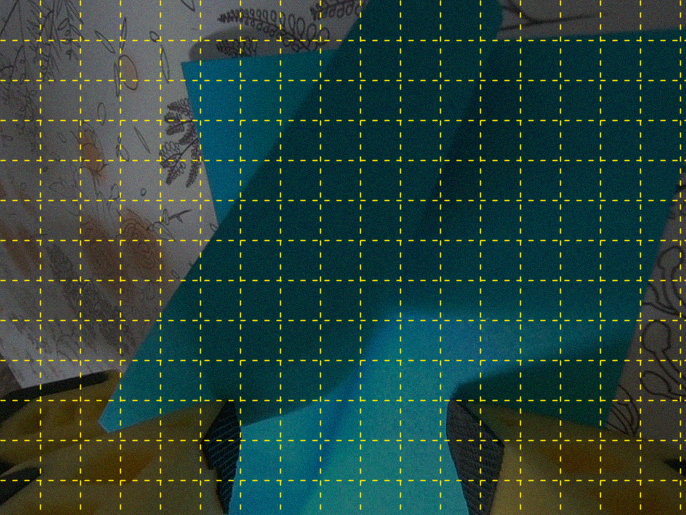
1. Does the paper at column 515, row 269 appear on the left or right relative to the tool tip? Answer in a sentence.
For alignment with the paper at column 515, row 269, the direction of travel is right.
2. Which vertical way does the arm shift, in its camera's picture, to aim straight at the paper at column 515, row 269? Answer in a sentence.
To aim directly at the paper at column 515, row 269, the end effector must shift, in its own camera frame, up.
